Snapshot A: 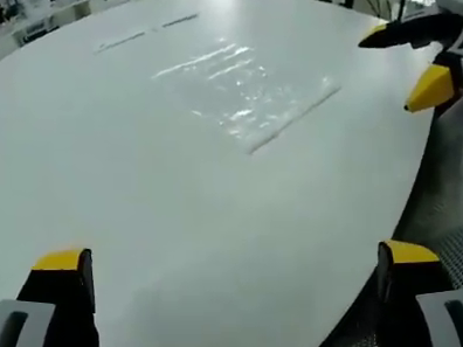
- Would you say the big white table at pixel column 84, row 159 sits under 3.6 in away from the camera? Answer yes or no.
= no
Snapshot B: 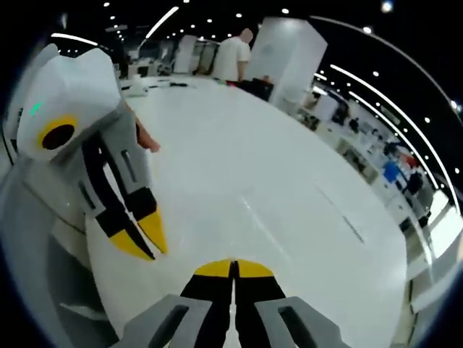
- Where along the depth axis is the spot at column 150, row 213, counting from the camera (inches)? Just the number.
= 4.6
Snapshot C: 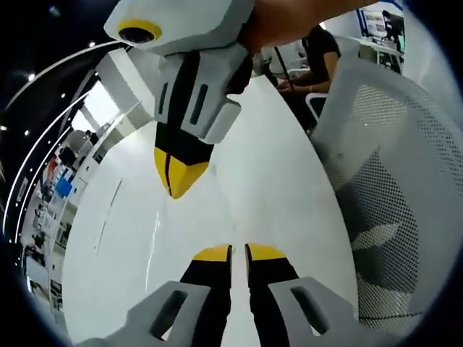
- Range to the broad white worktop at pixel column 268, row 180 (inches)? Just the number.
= 9.4
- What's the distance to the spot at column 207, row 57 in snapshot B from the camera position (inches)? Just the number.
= 137.7
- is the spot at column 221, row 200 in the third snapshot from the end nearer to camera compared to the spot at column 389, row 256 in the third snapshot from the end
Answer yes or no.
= no
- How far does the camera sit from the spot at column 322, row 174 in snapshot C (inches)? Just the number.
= 8.3
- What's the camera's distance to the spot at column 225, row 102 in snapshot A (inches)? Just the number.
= 11.0
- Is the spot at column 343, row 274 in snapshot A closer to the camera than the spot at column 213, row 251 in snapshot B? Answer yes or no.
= yes
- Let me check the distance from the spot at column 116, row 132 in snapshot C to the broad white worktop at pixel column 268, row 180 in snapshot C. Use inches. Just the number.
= 125.5
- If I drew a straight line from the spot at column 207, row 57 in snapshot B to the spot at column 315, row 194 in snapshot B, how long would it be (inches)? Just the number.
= 201.7
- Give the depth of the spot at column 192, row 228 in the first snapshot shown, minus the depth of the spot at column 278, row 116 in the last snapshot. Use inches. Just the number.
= -6.3
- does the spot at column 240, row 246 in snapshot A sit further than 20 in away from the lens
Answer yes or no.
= no
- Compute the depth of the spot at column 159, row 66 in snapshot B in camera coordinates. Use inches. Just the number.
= 128.2
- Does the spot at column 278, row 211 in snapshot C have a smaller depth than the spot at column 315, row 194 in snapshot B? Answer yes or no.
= yes
